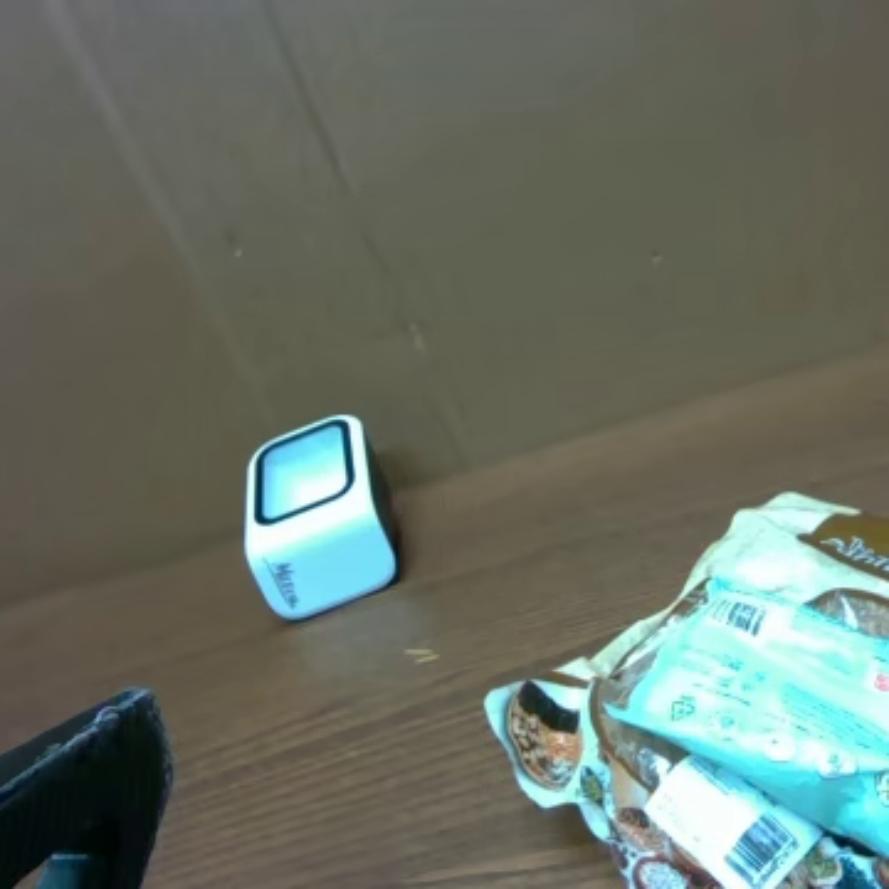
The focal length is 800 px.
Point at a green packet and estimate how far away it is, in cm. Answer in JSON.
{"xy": [808, 702], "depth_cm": 27.5}
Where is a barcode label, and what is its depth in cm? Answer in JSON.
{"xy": [764, 848], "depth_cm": 25.8}
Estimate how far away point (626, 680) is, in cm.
31.4
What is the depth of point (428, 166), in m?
0.563
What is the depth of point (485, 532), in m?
0.552
